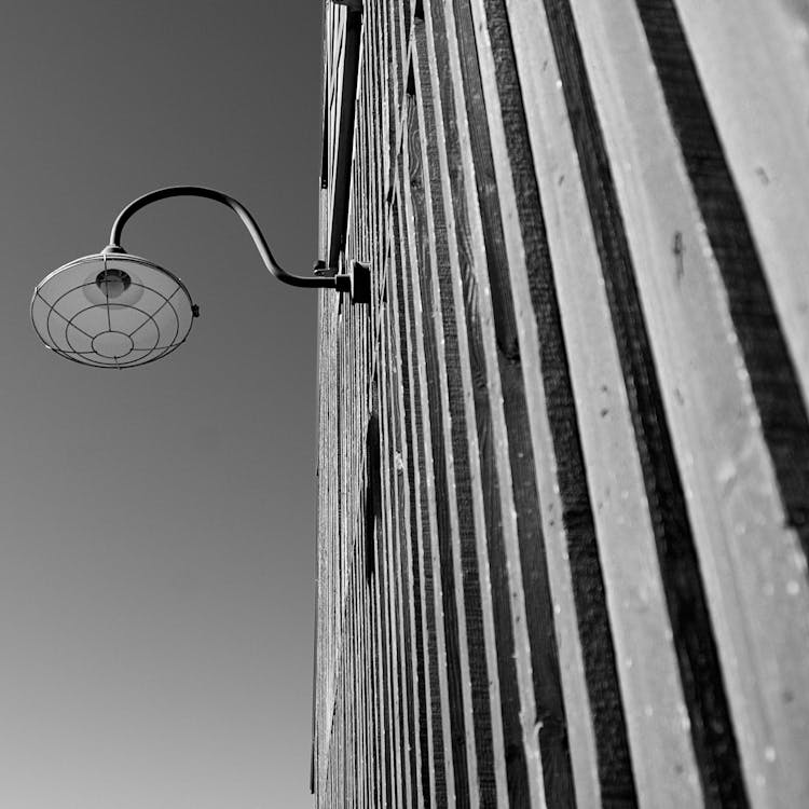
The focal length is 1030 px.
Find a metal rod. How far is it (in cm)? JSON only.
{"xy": [241, 215], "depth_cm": 221.9}
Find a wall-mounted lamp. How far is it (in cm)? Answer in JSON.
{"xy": [147, 295], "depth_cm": 215.5}
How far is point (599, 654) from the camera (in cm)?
75.6
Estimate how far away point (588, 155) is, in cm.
77.6
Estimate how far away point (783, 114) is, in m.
0.65
